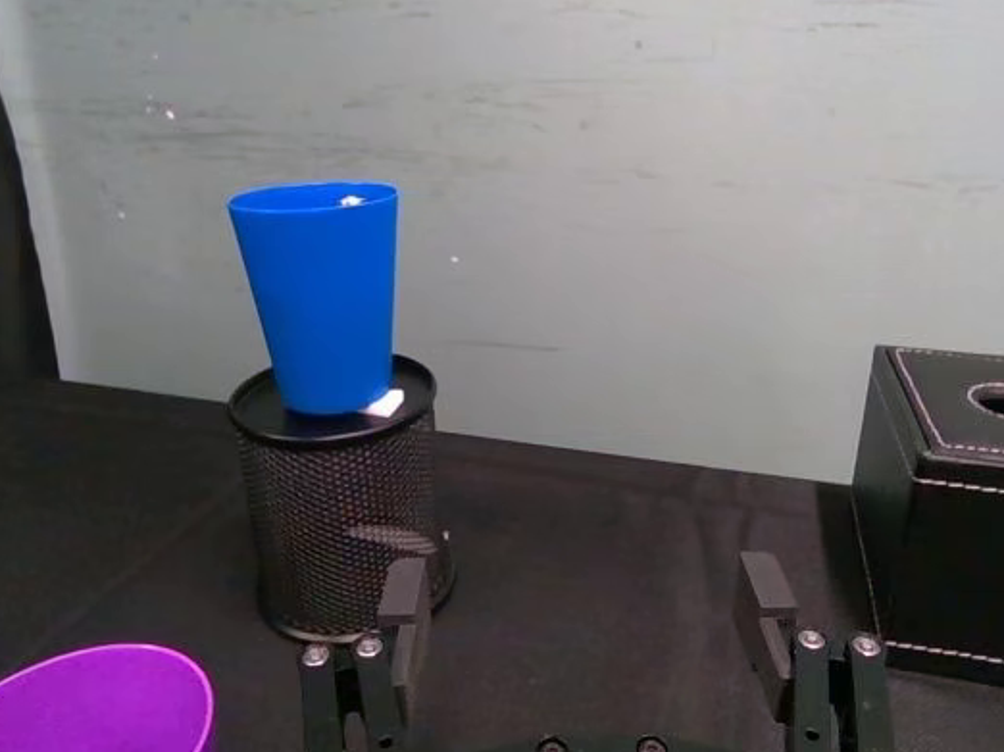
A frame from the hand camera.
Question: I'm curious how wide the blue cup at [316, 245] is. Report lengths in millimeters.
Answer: 50 mm

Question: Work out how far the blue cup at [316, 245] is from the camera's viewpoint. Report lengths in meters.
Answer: 0.260 m

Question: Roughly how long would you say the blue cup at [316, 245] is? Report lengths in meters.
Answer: 0.094 m

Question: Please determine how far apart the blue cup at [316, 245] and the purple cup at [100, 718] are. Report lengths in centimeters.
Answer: 15.1 cm

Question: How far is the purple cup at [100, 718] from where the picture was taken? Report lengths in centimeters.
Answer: 19.9 cm

